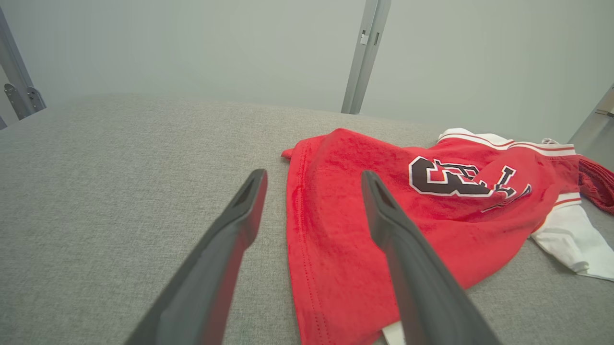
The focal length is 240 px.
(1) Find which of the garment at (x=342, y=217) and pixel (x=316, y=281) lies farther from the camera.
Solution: garment at (x=342, y=217)
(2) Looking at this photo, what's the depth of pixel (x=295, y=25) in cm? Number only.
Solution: 65.1
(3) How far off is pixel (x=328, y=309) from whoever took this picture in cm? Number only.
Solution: 16.1
